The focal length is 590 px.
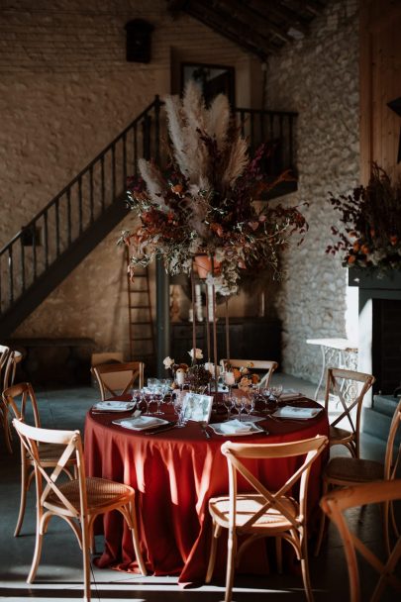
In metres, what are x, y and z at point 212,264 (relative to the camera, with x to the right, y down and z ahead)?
(0.07, -0.21, 3.40)

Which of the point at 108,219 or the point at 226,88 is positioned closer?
the point at 108,219

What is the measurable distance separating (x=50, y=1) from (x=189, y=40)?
227 cm

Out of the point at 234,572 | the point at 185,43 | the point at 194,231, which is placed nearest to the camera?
the point at 234,572

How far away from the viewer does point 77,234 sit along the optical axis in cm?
932

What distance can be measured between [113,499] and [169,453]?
0.34m

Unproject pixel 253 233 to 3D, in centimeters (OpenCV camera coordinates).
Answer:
(31, -40, 348)

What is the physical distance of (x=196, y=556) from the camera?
9.59 ft

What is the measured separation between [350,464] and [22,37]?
8386 millimetres

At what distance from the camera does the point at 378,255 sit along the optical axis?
516 centimetres

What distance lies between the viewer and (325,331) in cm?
827

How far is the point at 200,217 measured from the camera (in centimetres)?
328

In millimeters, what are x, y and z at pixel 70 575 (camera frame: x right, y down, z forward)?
(-659, 1396, 3020)

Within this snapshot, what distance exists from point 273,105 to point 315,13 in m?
1.70

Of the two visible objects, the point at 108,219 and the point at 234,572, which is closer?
the point at 234,572

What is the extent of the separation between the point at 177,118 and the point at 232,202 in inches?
21.9

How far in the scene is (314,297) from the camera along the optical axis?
855 cm

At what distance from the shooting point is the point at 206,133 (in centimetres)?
322

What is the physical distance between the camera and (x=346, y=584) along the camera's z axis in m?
2.90

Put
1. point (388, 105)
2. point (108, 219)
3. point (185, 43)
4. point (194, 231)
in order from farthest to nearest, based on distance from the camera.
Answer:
1. point (185, 43)
2. point (108, 219)
3. point (388, 105)
4. point (194, 231)

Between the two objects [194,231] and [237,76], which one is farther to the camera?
[237,76]

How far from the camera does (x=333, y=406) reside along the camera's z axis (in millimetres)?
6941

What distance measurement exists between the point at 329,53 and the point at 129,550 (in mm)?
7050
